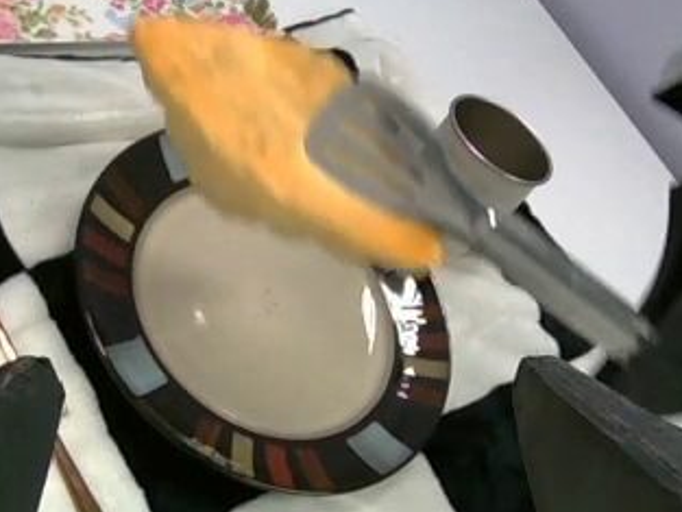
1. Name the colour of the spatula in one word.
Grey
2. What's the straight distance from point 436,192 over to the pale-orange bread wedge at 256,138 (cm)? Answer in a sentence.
The straight-line distance between point 436,192 and the pale-orange bread wedge at 256,138 is 7.6 centimetres.
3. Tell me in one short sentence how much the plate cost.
I can't tell the plate's price from the photo.
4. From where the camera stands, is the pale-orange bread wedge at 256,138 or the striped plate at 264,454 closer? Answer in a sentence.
Between the striped plate at 264,454 and the pale-orange bread wedge at 256,138, the nearer to the camera turns out to be the pale-orange bread wedge.
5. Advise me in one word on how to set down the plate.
Gently
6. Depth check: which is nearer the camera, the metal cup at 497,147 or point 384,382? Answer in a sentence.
When the metal cup at 497,147 and point 384,382 are compared by distance to the camera, the closer is point 384,382.
